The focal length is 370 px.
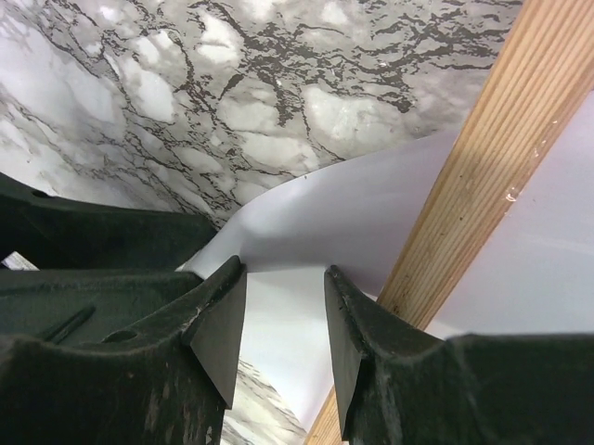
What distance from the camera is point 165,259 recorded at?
0.176 meters

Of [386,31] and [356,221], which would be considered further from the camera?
[356,221]

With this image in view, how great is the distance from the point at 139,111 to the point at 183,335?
0.120 metres

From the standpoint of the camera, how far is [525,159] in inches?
3.52

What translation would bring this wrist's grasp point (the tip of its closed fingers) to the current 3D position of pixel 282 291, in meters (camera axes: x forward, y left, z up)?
(0.025, 0.002, -0.012)

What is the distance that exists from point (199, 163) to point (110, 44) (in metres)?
0.060

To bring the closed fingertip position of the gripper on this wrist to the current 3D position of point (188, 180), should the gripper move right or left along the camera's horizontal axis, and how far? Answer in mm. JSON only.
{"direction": "left", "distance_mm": 46}

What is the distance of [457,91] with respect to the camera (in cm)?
9.5

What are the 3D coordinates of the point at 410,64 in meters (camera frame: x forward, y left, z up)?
(0.097, -0.030, 0.043)

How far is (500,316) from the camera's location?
0.119 meters

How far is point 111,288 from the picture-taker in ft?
0.375

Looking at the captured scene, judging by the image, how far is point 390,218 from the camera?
123mm

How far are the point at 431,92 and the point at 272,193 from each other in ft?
0.231

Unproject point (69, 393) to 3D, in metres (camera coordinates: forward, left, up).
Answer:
(0.042, 0.027, -0.020)

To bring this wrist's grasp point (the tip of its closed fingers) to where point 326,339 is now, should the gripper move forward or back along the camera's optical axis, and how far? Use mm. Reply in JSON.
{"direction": "forward", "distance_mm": 29}

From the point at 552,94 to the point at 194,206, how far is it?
14.6 cm

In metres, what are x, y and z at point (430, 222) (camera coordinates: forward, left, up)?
(0.111, -0.040, 0.001)

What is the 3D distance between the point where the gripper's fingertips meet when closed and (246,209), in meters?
0.032

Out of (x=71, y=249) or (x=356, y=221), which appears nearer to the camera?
(x=356, y=221)

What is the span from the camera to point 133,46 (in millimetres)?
143

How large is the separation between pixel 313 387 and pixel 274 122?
0.503ft

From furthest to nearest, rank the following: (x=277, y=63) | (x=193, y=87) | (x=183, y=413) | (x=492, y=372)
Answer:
(x=193, y=87), (x=277, y=63), (x=183, y=413), (x=492, y=372)

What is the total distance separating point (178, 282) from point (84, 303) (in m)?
0.029

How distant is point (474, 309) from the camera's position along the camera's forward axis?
0.402ft

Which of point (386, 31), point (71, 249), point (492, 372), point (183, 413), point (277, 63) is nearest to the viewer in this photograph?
point (492, 372)

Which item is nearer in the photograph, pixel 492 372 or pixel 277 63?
pixel 492 372

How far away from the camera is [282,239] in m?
0.154
